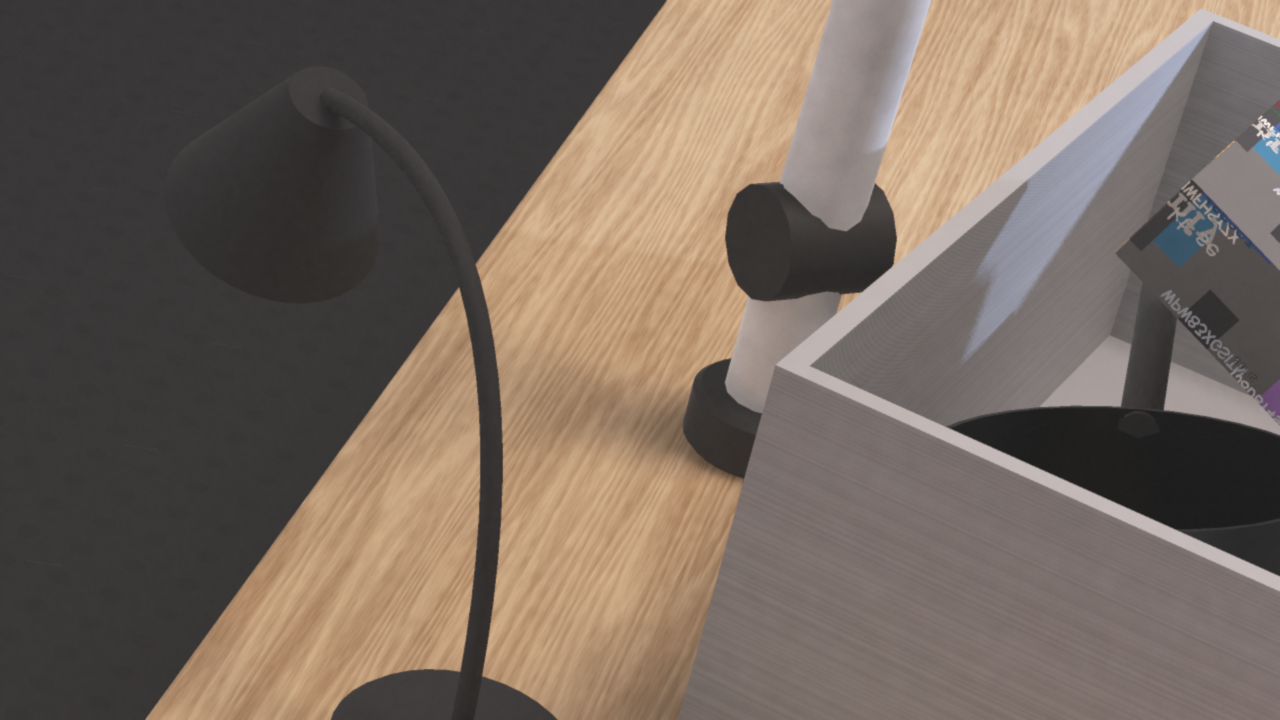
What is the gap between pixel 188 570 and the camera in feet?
10.215

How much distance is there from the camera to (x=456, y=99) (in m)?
4.094

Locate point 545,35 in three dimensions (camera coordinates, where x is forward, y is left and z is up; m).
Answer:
(4.312, 0.120, 0.413)

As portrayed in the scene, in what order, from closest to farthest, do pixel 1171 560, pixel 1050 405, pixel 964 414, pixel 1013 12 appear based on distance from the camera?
pixel 1171 560, pixel 964 414, pixel 1050 405, pixel 1013 12

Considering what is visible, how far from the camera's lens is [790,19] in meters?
2.428

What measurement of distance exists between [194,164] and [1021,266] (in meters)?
0.450

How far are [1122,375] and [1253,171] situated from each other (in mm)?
404

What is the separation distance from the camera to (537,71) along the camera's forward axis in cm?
421.3

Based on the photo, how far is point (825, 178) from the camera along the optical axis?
178.4cm

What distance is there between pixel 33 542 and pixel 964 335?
153.0 centimetres

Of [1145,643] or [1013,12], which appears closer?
[1145,643]

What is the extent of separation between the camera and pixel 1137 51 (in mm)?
2518

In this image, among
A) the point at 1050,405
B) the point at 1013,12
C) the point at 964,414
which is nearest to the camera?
the point at 964,414

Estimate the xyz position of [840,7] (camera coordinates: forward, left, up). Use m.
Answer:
(1.747, -0.103, 0.182)

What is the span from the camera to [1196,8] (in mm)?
2620

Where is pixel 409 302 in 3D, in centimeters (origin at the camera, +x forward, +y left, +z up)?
(363.7, 24.7, 6.2)

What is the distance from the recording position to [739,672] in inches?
62.48

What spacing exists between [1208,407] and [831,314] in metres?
0.323

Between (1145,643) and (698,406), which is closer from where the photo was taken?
(1145,643)

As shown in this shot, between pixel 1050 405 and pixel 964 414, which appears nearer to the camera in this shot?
pixel 964 414

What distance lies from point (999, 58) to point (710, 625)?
3.141ft

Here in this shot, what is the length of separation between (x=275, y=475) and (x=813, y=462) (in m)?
1.811

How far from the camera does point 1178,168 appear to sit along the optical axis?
6.691 ft
